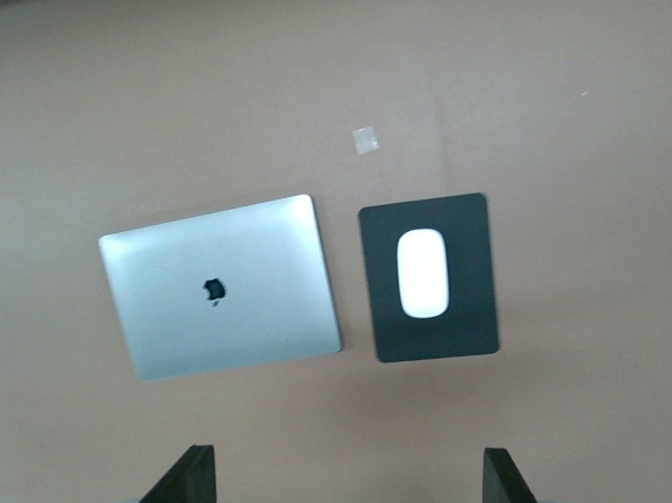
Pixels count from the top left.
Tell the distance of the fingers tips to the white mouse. My estimate: 434 millimetres.
